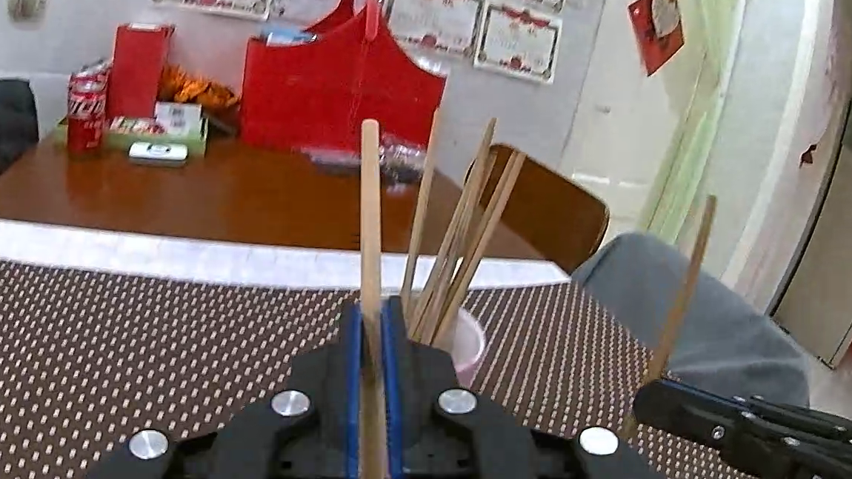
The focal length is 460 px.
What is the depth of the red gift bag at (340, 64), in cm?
92.5
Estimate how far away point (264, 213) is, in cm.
61.4
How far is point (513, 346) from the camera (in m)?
0.444
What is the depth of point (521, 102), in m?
1.268
